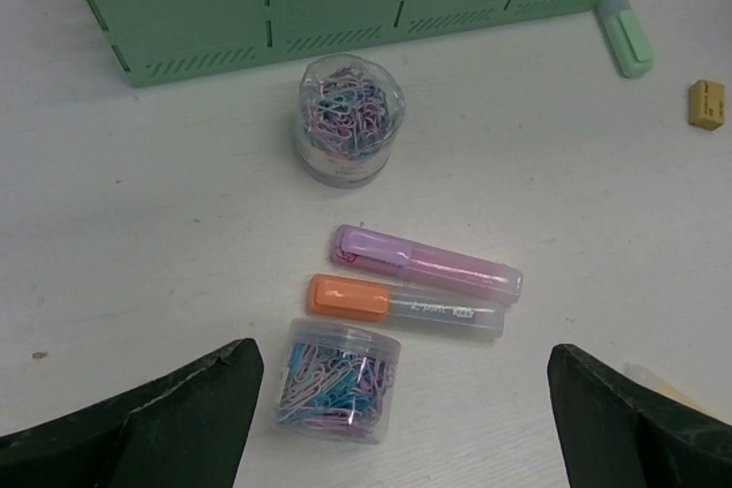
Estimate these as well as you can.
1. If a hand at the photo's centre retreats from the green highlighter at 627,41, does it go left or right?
Left.
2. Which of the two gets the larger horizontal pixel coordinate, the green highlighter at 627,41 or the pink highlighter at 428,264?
The green highlighter.
